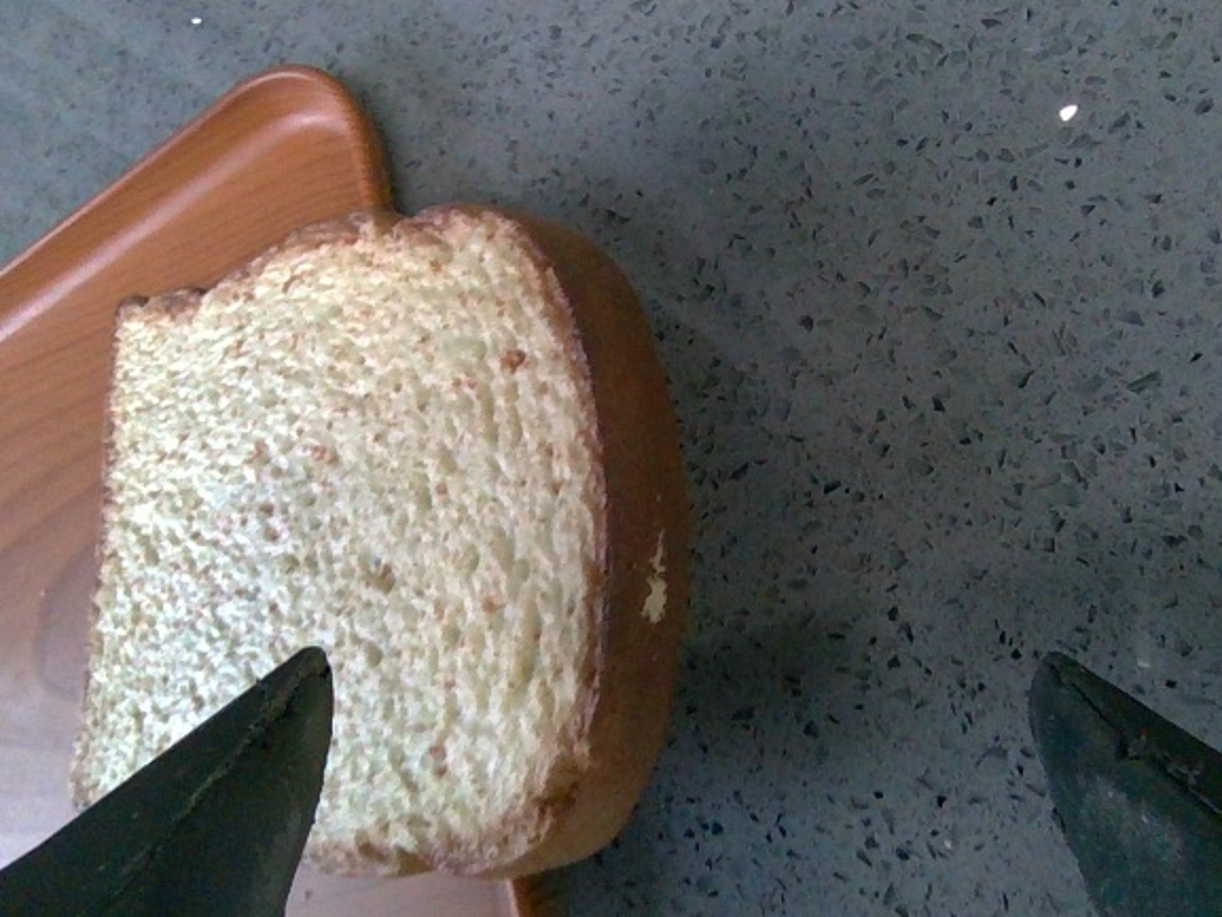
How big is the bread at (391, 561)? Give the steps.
Actual size ~ 10.4 cm
Edges: (360, 874), (426, 212)
Apparent size = sqrt((426 - 360)**2 + (874 - 212)**2) = 665 px
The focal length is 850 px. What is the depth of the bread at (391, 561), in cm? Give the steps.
Depth = focal length * actual size / apparent size = 850 * 10.4 / 665 = 13.3 cm
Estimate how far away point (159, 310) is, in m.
0.180
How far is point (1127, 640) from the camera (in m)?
0.117
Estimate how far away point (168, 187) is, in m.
0.215
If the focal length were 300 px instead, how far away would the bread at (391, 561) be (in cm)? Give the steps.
Depth = focal length * actual size / apparent size = 300 * 10.4 / 665 = 4.7 cm
